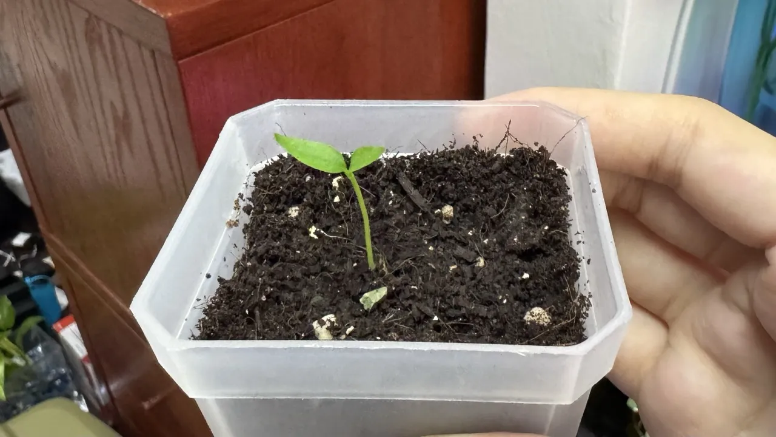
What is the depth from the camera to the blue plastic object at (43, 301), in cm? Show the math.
Edge pixels: (27, 276), (52, 326)
Actual size across the line of sight ≈ 3.1 cm
Apparent size = sqrt((52 - 27)^2 + (326 - 276)^2) = 56 px
Focal length ≈ 620 px
Distance from the camera = focal length * actual size / apparent size = 620 * 3.1 / 56 = 34.3 cm
